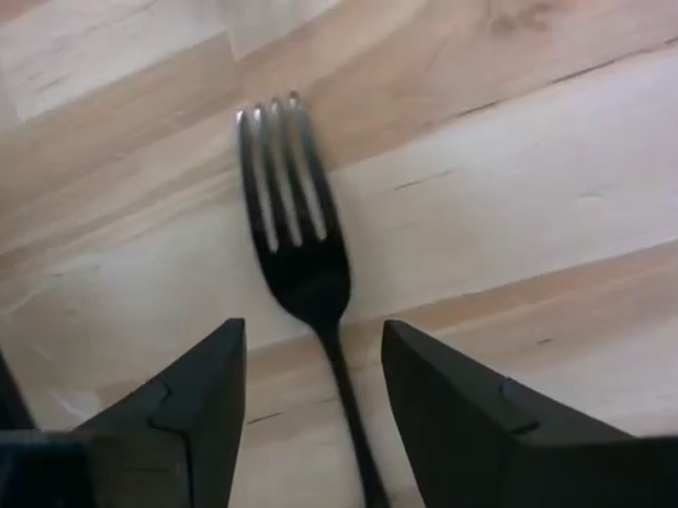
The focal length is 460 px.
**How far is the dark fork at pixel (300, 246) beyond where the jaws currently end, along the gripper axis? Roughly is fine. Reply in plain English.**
Counting only the direction the gripper points, the dark fork at pixel (300, 246) is ahead of the jaw tips by 0.02 metres.

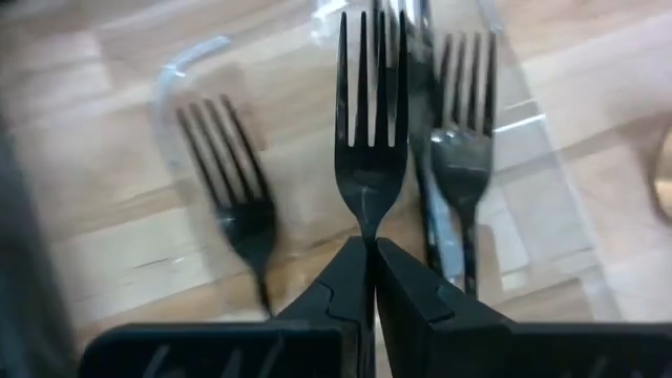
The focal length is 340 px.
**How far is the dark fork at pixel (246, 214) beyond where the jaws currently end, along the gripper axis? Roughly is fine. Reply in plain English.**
Counting only the direction the gripper points, the dark fork at pixel (246, 214) is ahead of the jaw tips by 0.03 metres.

